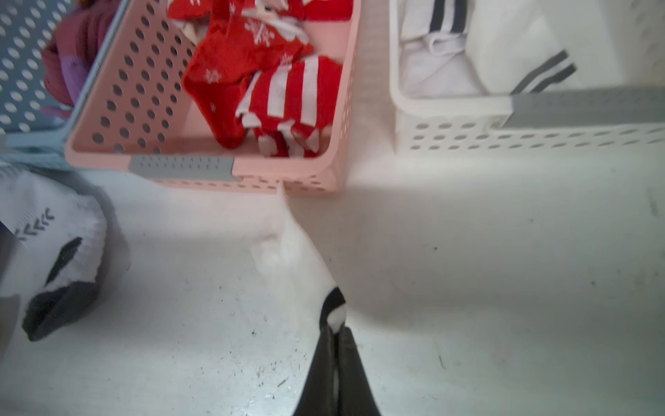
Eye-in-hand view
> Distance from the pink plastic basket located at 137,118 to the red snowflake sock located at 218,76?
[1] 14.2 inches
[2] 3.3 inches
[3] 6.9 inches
2
